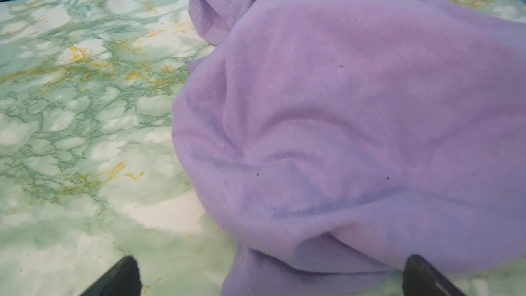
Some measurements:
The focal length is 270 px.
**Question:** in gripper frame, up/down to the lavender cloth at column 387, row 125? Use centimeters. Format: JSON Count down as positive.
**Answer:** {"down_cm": -1.4}

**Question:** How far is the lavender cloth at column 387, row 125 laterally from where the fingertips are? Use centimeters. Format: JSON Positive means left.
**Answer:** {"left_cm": -7.0}

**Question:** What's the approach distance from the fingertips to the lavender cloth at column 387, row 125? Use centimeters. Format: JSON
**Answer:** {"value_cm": 7.1}

